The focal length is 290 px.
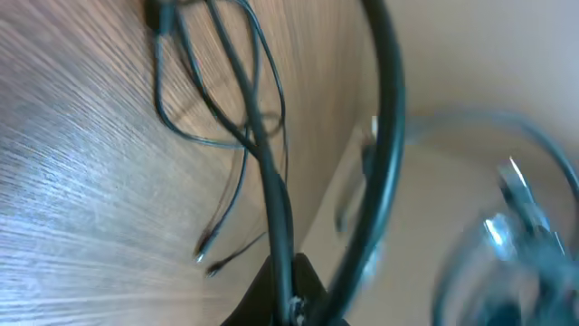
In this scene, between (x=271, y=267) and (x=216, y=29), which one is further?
(x=216, y=29)

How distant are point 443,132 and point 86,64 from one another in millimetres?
771

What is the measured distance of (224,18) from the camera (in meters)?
0.20

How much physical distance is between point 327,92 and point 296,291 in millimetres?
457

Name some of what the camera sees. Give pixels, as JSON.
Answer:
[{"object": "black cable", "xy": [276, 208]}]

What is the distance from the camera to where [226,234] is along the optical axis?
32.8 centimetres

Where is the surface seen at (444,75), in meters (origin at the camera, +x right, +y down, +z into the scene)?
(0.306, -0.175, 0.577)

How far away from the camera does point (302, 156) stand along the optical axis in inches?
19.10

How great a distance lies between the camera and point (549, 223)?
0.69 meters

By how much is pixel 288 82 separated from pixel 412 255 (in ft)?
1.96

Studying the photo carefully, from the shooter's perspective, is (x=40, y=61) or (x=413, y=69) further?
(x=413, y=69)

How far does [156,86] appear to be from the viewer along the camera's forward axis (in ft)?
0.56

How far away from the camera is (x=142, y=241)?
0.21 meters

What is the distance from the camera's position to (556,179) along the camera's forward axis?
0.70 m

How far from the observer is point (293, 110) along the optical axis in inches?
14.97

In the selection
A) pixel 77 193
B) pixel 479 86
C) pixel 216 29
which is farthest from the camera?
pixel 479 86

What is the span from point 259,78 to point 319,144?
30.9 cm

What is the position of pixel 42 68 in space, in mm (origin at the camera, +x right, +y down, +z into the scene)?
(-99, -38, 117)
